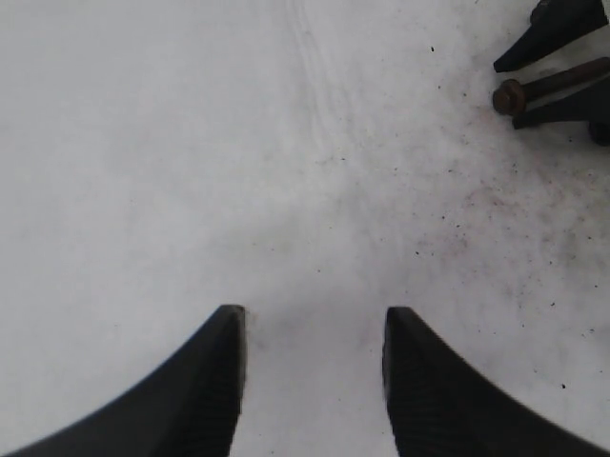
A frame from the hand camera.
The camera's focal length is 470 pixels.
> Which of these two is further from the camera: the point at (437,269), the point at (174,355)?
point at (437,269)
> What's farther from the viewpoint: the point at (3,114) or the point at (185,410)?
point at (3,114)
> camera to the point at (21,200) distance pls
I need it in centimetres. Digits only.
24.7
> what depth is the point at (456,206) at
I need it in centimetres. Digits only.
25.4
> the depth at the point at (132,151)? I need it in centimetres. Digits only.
25.6
